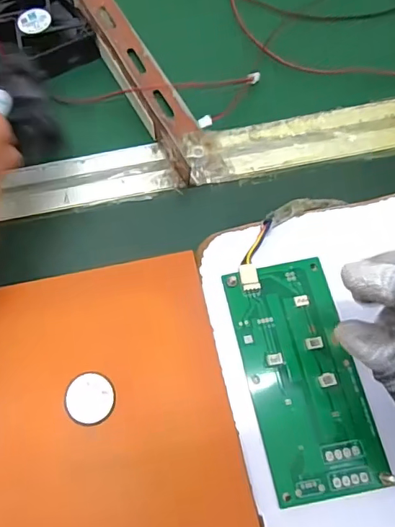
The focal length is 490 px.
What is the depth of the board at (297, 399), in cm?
29.3
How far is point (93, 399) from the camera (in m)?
0.288
